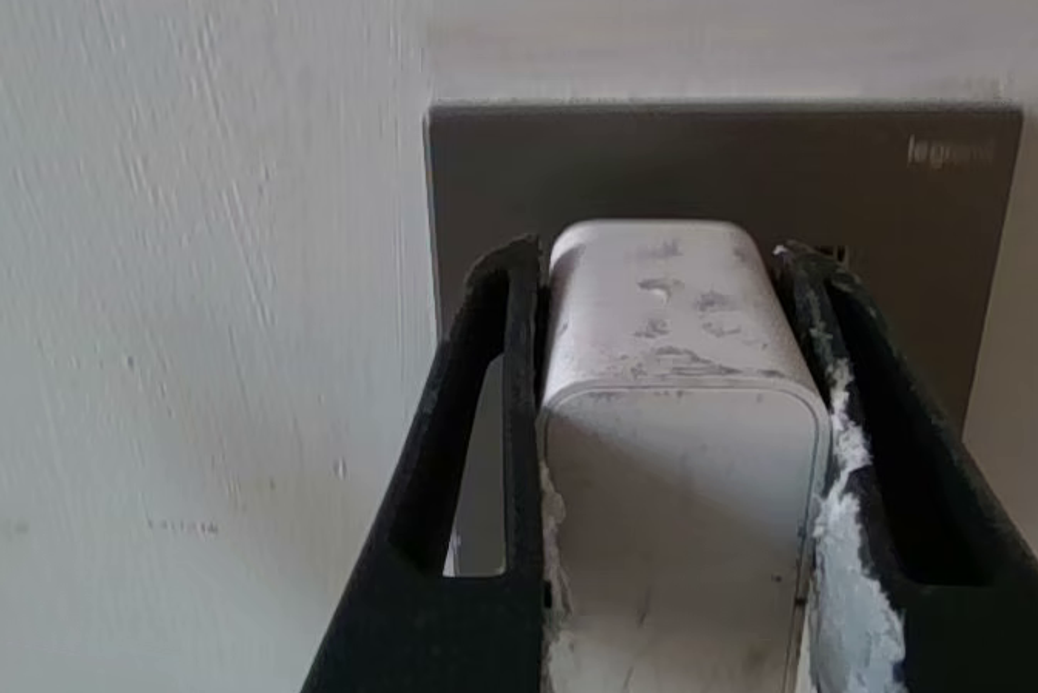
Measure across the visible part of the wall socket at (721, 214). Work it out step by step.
Actual size ≈ 8.7 cm
Edge pixels: (427, 160), (996, 266)
Size in the image = √((996 − 427)² + (266 − 160)²) = 579 px
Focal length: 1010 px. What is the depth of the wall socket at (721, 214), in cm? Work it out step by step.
Distance = focal length × actual size ÷ size in the image = 1010 × 8.7 ÷ 579 = 15.2 cm
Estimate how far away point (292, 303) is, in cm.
16.1
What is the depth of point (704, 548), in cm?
9.8
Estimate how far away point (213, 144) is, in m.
0.15
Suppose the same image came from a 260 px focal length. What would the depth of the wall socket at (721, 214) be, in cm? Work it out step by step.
Distance = focal length × actual size ÷ size in the image = 260 × 8.7 ÷ 579 = 3.9 cm
